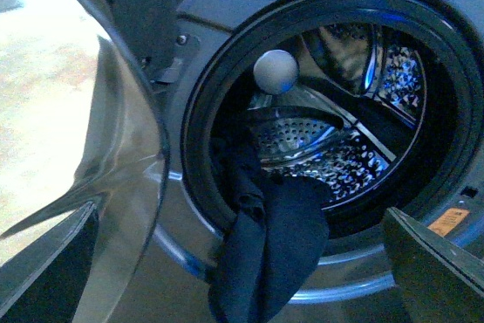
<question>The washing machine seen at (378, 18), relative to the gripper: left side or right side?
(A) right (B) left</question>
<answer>(A) right</answer>
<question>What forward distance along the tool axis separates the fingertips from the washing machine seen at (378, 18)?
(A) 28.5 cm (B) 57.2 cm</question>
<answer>(A) 28.5 cm</answer>
